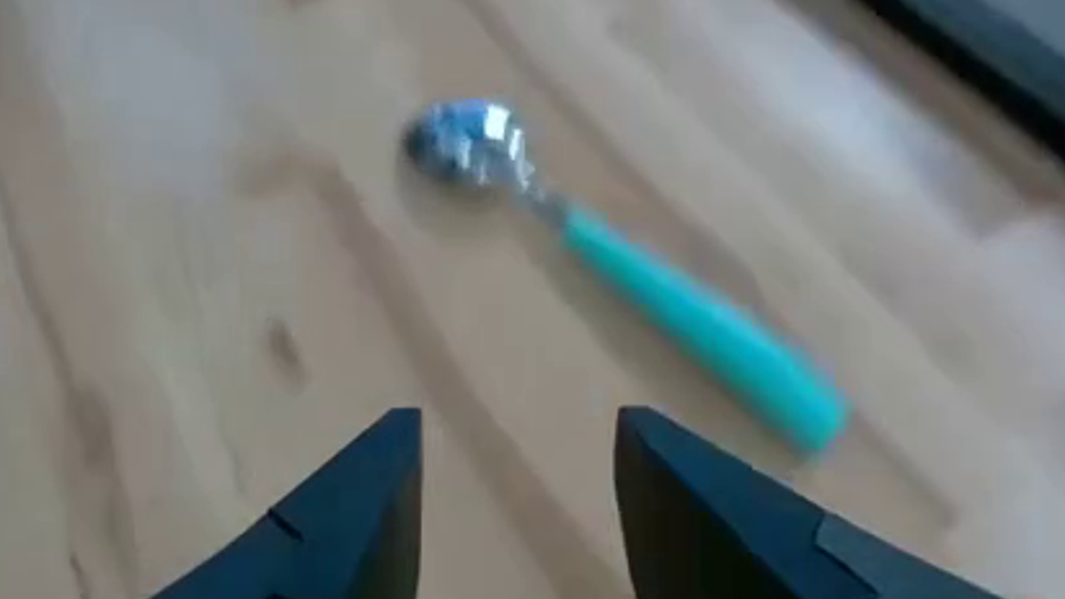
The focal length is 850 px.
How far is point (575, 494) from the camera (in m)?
0.251
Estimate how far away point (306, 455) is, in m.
0.263
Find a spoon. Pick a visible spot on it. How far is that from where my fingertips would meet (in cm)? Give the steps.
Where the fingertips would meet: at (540, 459), depth: about 10.9 cm
Spoon: at (632, 274), depth: about 28.0 cm
Ahead = object depth - fingertip depth = 28.0 - 10.9 = 17.1 cm
Right of the fingertips: about 4.7 cm
Down from the fingertips: about -3.2 cm
Straight-line distance = sqrt(ahead^2 + right^2 + down^2) = sqrt(17.1^2 + 4.7^2 + (-3.2)^2) = 18.0 cm
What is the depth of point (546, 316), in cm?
28.5
